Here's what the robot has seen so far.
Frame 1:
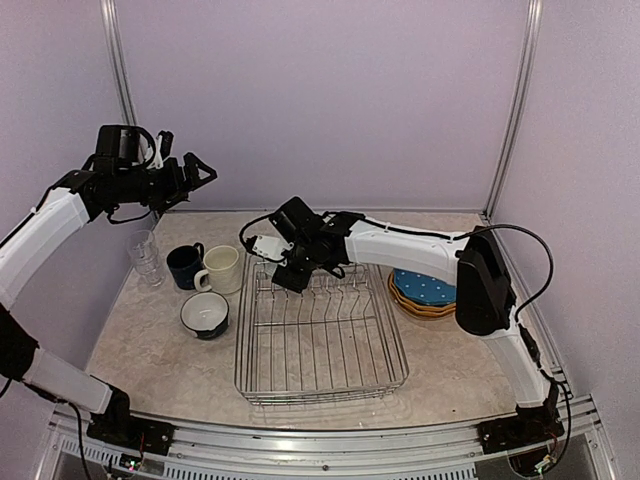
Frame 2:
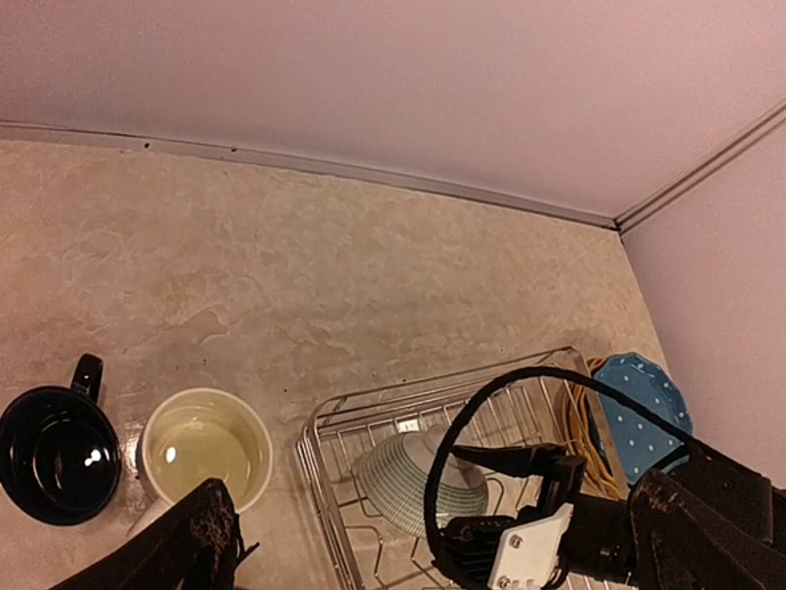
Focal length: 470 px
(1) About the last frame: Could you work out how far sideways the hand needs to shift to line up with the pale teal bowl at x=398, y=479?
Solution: left 2.0 cm
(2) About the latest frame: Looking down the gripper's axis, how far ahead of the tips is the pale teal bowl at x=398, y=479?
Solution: about 16.1 cm
